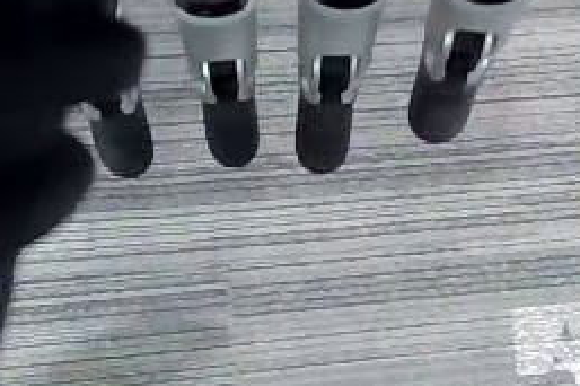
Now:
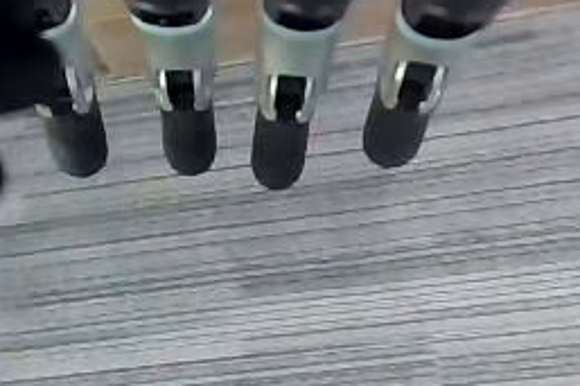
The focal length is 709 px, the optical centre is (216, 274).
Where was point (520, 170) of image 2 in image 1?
hidden
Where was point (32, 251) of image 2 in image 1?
out of view
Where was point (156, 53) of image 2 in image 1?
moved
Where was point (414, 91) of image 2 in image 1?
on the gripper
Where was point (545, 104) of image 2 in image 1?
hidden
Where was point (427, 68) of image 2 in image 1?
on the gripper
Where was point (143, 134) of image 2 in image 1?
out of view
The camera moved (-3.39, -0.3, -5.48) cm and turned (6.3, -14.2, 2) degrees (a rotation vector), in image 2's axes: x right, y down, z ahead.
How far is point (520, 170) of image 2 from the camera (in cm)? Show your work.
In image 1: hidden, so can't triangulate
Depth by eye ~ 63.4 cm
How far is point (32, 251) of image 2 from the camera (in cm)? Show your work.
In image 1: out of view, so can't triangulate
Depth by eye ~ 70.8 cm
